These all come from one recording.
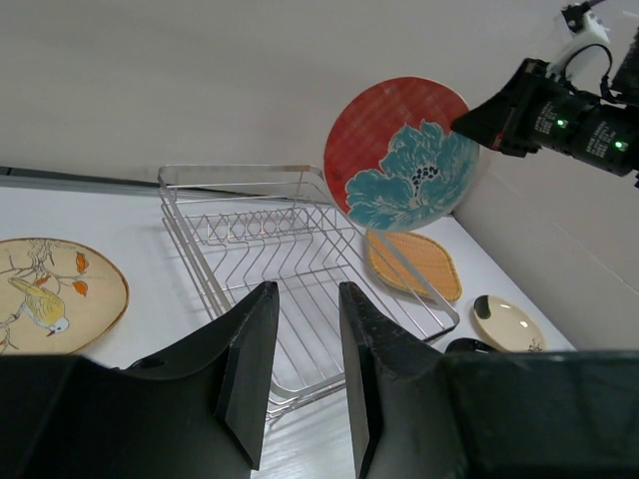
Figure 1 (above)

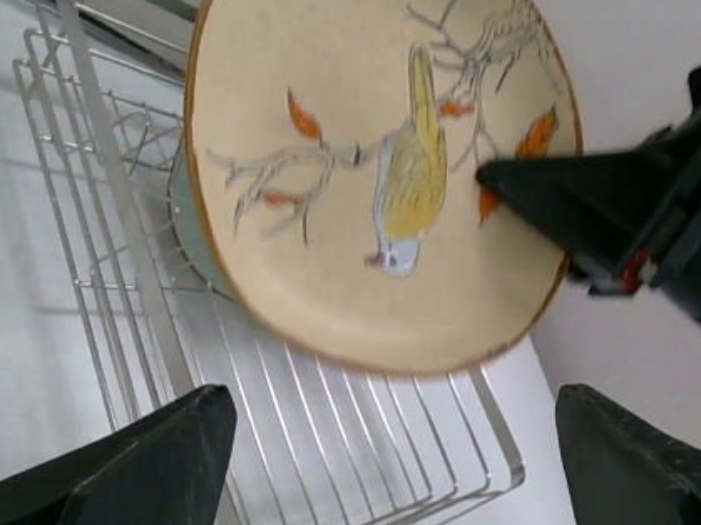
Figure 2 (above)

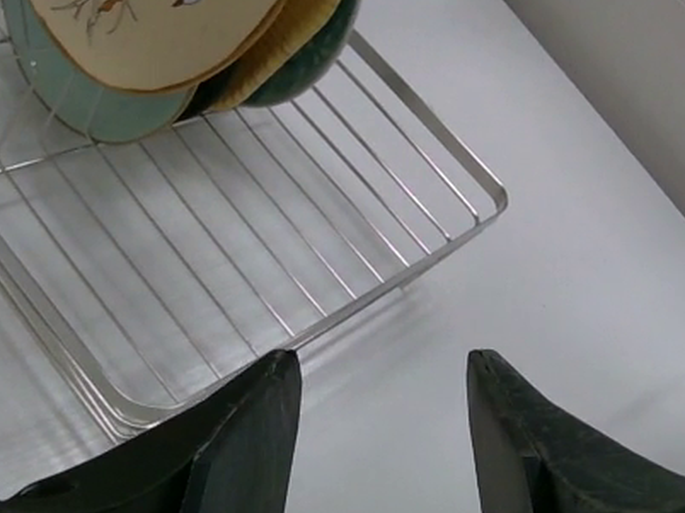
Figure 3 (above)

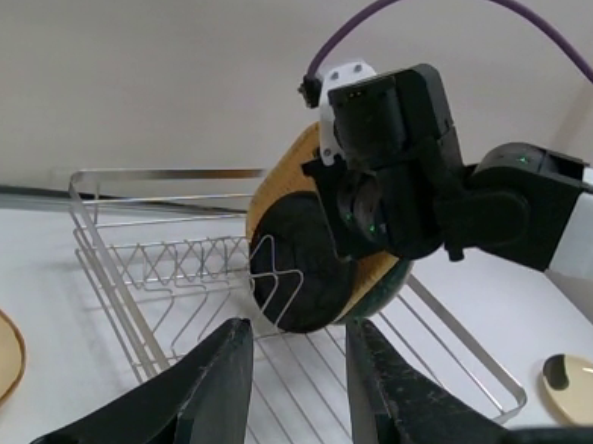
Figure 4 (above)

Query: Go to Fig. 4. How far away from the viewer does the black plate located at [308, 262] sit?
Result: Roughly 60.6 centimeters.
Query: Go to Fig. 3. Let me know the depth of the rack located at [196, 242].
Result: Somewhere near 48.2 centimeters.
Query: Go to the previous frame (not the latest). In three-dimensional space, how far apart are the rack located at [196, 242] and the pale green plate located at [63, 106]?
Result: Best guess: 12.6 centimeters.
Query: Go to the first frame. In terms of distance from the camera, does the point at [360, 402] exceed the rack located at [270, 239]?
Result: No.
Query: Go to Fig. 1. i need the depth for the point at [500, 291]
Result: The depth is 85.3 centimeters.
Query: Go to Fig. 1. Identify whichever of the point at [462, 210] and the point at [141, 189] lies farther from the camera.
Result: Probably the point at [462, 210].
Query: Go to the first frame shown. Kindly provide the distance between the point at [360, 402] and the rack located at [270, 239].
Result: Straight line: 64.1 centimeters.
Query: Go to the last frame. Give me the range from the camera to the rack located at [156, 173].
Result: Roughly 75.1 centimeters.
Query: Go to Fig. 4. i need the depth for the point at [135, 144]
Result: I'd say 75.2 centimeters.
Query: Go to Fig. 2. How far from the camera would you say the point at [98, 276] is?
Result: It's roughly 45.0 centimeters from the lens.
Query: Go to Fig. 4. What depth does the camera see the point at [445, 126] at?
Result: The depth is 39.2 centimeters.
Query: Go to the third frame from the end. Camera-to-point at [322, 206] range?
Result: Its depth is about 27.2 centimeters.
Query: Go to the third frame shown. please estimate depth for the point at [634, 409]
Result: Looks like 55.0 centimeters.
